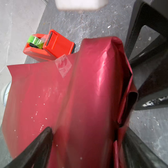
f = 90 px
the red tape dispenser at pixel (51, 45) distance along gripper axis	15.5 cm
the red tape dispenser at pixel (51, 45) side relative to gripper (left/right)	left
